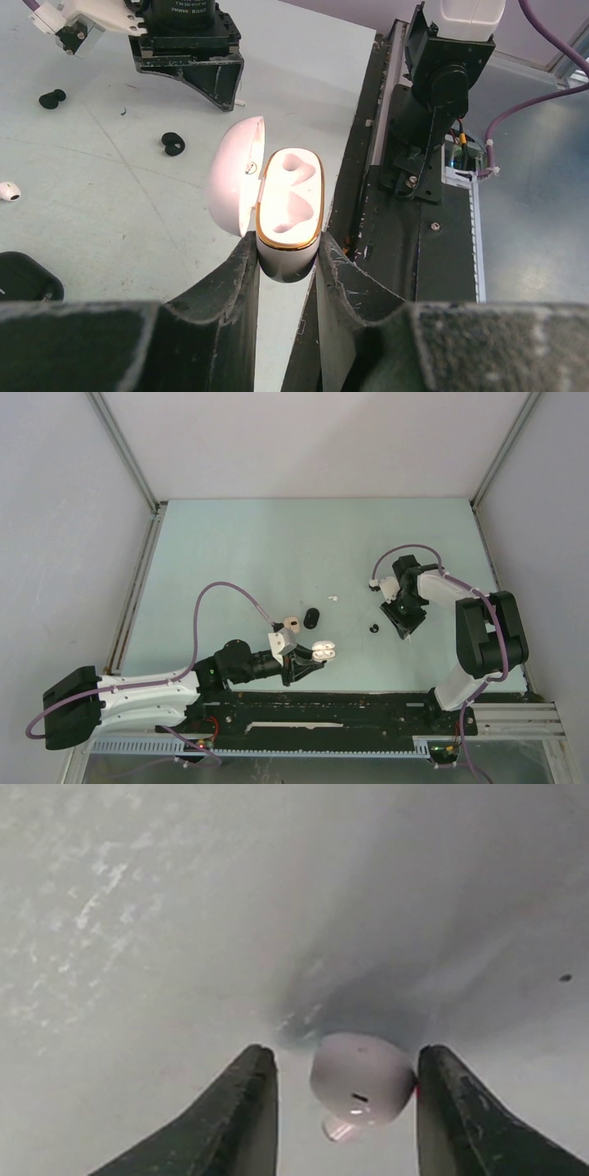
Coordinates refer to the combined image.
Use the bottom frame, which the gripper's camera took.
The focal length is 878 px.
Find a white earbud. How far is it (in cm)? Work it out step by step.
Location: (362, 1079)
Edge pixels: (347, 1033), (376, 1124)
Size in the image = √((376 - 347)² + (1124 - 1033)²) = 96 px
True size ≈ 1.6 cm
Depth = focal length · true size / size in the image = 878 · 1.6 / 96 = 14.6 cm
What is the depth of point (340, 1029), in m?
0.152
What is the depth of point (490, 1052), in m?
0.155
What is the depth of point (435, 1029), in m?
0.151
